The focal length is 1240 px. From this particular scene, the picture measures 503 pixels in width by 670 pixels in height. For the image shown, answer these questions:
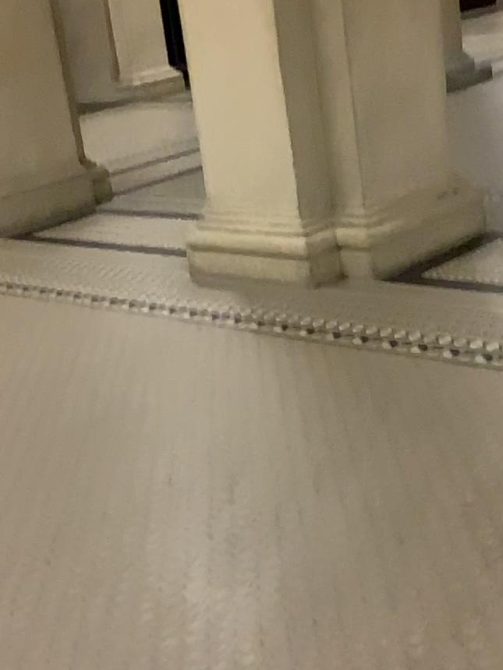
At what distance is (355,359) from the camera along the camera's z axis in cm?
414

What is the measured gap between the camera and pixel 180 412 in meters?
3.84

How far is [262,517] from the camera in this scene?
10.1 feet

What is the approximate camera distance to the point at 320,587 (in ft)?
8.88

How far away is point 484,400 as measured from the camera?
3.63 m

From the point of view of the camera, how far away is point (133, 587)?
282cm
